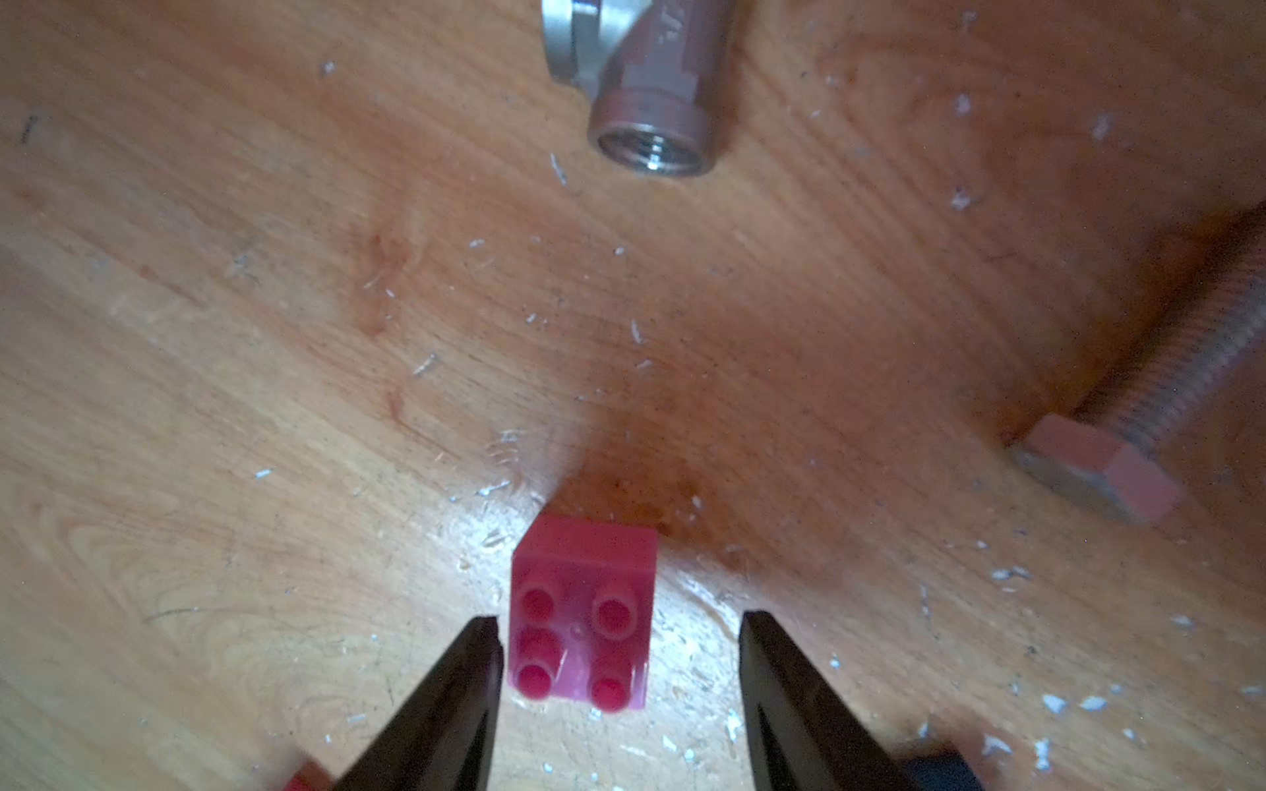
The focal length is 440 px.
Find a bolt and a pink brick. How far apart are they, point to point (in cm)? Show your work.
Bolt: pixel (1095, 473), depth ≈ 8.2 cm
Pink brick: pixel (583, 615), depth ≈ 9.2 cm
Gap in the image plane ≈ 10.1 cm
Depth gap = 9.2 - 8.2 = 1.0 cm
Straight-line distance = √(gap in the image plane² + depth gap²) = √(10.1² + 1.0²) = 10.1 cm
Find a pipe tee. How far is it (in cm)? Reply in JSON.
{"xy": [651, 88], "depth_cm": 8.0}
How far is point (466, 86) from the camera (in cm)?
10.6
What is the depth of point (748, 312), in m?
0.105
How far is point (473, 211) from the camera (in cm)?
10.9
